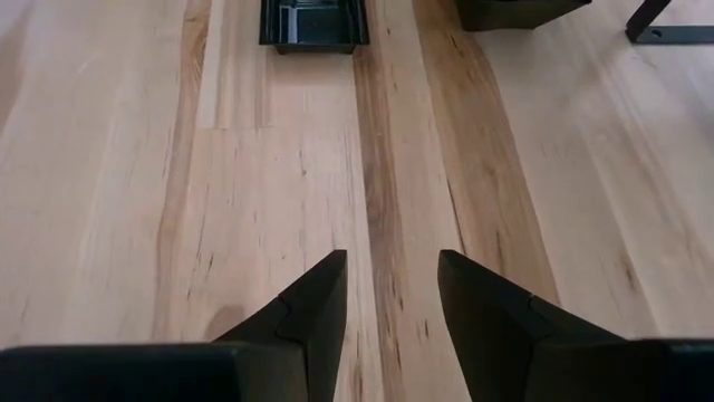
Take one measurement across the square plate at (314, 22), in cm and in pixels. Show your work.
Physical size ≈ 6.3 cm
Opposite edges: (260, 27), (366, 27)
Apparent size = 366 - 260 = 106 px
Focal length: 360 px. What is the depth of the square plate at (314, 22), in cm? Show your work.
Distance = focal length · physical size / apparent size = 360 · 6.3 / 106 = 21.4 cm
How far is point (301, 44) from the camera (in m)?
0.210
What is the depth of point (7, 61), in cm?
20.1
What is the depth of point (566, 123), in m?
0.214
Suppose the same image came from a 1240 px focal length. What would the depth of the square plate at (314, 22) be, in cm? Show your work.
Distance = focal length · physical size / apparent size = 1240 · 6.3 / 106 = 73.7 cm
